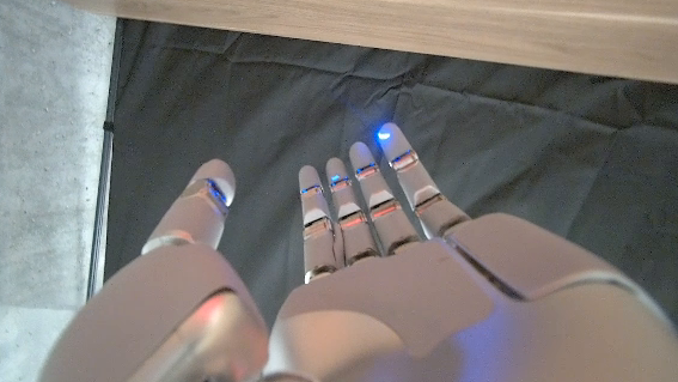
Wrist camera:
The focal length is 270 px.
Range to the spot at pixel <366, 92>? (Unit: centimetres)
57.4 cm
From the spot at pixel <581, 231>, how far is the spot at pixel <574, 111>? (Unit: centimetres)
21.5 cm
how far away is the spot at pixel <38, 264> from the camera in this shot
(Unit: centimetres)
69.5 cm
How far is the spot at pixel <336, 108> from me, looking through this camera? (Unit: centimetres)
59.2 cm
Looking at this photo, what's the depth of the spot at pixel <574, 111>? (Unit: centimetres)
51.1 cm
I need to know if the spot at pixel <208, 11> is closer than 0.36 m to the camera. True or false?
false
